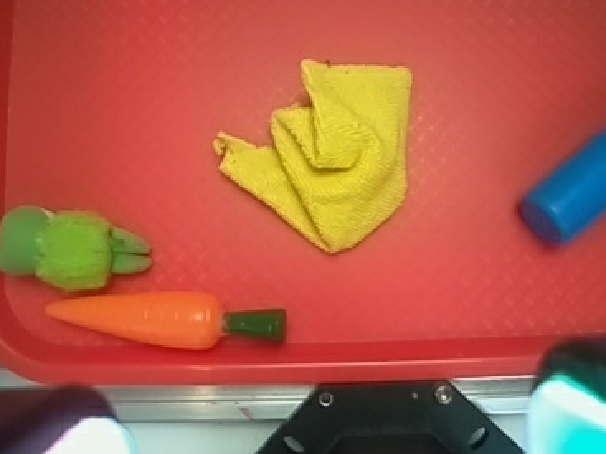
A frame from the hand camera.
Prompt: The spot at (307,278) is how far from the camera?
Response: Maybe 11.5 inches.

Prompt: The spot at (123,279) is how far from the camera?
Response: Maybe 11.7 inches.

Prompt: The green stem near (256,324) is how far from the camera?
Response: Maybe 11.1 inches.

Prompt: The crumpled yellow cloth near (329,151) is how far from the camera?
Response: Maybe 10.3 inches.

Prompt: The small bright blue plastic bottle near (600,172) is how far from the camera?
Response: Maybe 10.6 inches.

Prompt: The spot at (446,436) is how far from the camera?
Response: Maybe 10.3 inches.

